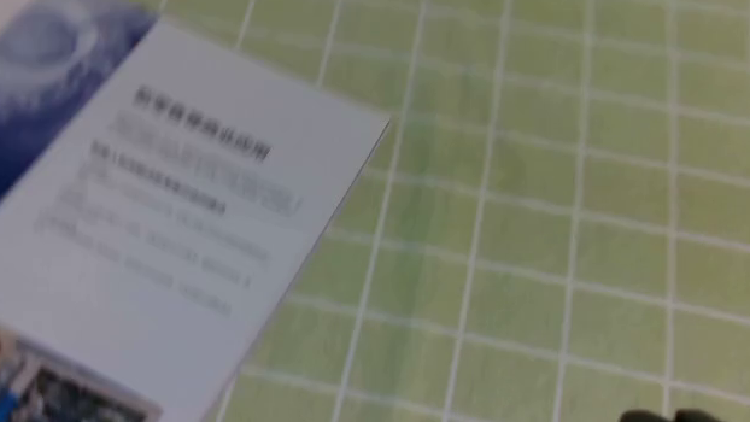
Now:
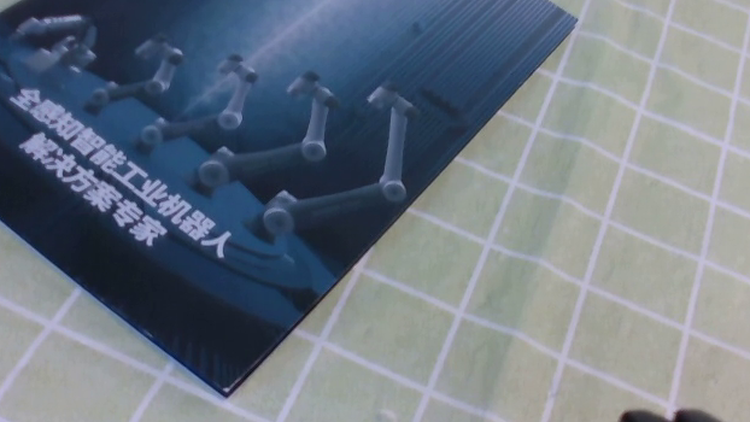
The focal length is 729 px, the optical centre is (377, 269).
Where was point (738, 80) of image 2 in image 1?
[587, 123]
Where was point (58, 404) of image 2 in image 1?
out of view
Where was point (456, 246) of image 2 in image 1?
[306, 409]
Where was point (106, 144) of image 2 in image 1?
out of view
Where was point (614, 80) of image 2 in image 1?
[454, 160]
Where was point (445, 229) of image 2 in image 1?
[293, 392]
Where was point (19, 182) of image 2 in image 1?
out of view
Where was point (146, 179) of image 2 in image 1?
out of view
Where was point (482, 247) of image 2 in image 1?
[334, 403]
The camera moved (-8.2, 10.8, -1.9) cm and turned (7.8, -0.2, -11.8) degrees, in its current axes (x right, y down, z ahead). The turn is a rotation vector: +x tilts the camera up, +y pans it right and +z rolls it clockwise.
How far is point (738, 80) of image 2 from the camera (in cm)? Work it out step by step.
Match in image 1: (587, 123)
Lens distortion: small
Without the rotation = (587, 123) rotated by (-7.8, 0.2, 11.8) degrees = (602, 269)
Disparity in y = 269 − 80 = 189 px
Pixels from centre = 269 − 269 = 0 px
Depth = (focal length × move down − pixels from centre × move ahead) ÷ disparity = (729 × 10.8 − 0 × (-1.9)) ÷ 189 = (7873.2 − 0) ÷ 189 = 7873.2 ÷ 189 = 41.7 cm
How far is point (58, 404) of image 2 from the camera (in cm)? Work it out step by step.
Match in image 1: out of view, so can't triangulate
Depth ≈ 26.8 cm
